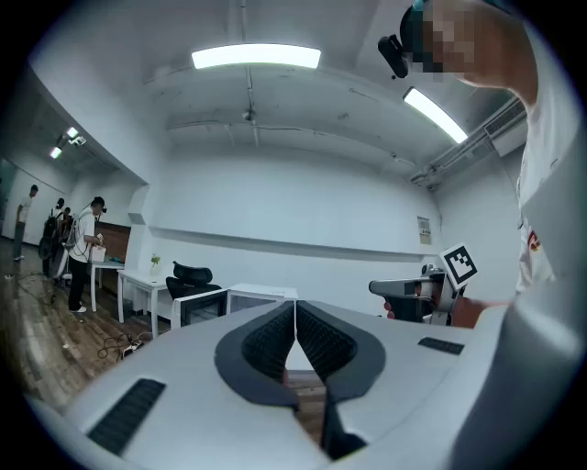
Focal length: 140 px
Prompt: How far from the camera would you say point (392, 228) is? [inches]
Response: 80.2

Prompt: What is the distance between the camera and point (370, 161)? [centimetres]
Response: 219.0

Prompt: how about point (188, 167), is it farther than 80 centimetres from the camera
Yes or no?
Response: Yes

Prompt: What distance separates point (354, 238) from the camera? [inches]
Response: 75.7

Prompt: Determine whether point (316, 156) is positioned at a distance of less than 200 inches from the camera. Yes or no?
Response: Yes

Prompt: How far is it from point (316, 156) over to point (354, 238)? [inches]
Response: 58.9

